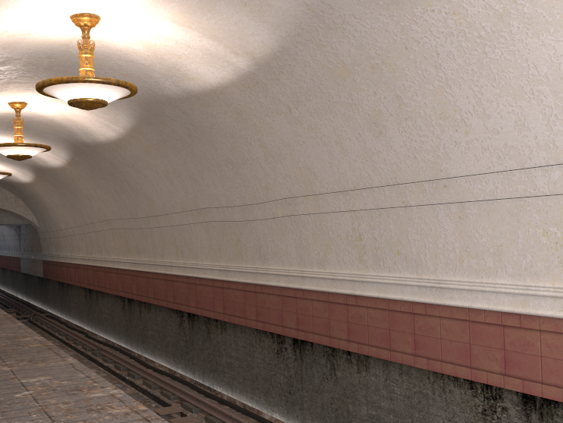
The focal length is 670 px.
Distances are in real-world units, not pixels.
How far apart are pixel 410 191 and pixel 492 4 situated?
7.66ft

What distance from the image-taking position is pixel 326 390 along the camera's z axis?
8570mm

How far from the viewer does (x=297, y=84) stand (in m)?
7.11

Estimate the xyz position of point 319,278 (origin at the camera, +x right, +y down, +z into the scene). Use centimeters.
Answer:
(47, 84, 847)

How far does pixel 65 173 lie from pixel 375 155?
466 inches

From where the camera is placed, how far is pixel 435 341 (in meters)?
6.62

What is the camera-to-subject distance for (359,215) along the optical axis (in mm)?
7562

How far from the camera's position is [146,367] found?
46.0 feet

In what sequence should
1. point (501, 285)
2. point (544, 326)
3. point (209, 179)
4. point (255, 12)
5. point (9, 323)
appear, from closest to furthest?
point (544, 326), point (501, 285), point (255, 12), point (209, 179), point (9, 323)

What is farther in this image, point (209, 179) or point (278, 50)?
point (209, 179)

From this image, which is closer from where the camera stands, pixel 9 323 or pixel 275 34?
pixel 275 34

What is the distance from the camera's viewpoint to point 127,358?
15.3 m

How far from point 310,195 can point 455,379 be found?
289cm

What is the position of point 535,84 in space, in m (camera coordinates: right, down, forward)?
(1.87, -0.93, 4.97)

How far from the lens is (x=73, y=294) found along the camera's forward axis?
21.6 metres

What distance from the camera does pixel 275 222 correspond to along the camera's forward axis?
30.5ft

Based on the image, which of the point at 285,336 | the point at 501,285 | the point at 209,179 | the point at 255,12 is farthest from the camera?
the point at 209,179

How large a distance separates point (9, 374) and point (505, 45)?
7224mm

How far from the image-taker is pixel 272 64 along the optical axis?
706 cm

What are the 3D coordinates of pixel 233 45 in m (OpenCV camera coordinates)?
(-0.50, -1.73, 7.08)

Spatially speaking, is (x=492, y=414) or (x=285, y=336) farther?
(x=285, y=336)

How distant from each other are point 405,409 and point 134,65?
5.26 meters

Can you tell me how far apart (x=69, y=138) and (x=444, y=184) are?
9436 millimetres
